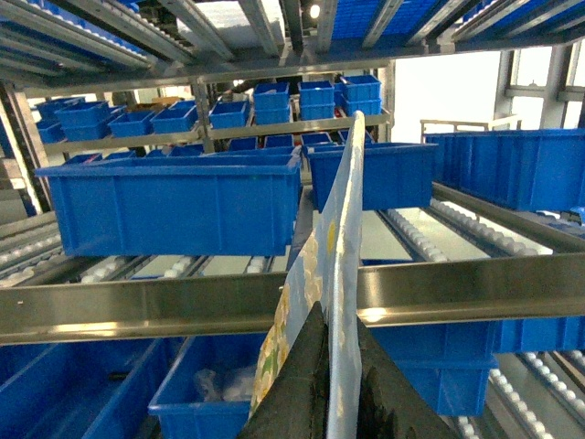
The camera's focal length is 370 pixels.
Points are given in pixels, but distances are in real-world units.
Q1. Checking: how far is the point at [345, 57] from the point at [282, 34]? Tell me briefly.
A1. Close to 23.7cm.

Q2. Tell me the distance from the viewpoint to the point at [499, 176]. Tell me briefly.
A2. 89.6cm from the camera.

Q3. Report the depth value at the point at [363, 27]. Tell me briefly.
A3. About 107.9cm.

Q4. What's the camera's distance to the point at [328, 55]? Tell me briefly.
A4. Roughly 120.3cm from the viewpoint.

